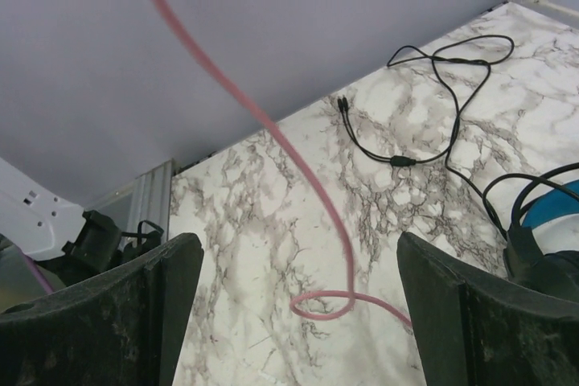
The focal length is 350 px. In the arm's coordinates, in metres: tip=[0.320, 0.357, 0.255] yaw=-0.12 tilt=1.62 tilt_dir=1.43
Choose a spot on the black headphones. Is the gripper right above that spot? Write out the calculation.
Black headphones: at (567, 275)
Spot straight below the gripper: (399, 385)
Gap right in the image ≈ 0.135 m
Gap up in the image ≈ 0.029 m
Image right, in the arm's axes = (cos(yaw), sin(yaw)) = (cos(-0.12), sin(-0.12)) = (0.993, -0.120)
Image up, in the arm's axes = (-sin(yaw), cos(yaw)) = (0.120, 0.993)
Move = gap right · image right + gap up · image up = 0.135 · (0.993, -0.120) + 0.029 · (0.120, 0.993) = (0.138, 0.013) m
Target = tip + move = (0.320, 0.357) + (0.138, 0.013) = (0.458, 0.370) m
Distance to move = √(0.138² + 0.013²) = 0.139 m
Lined up (within 0.02 m)? 0.139 ≥ 0.02, so no
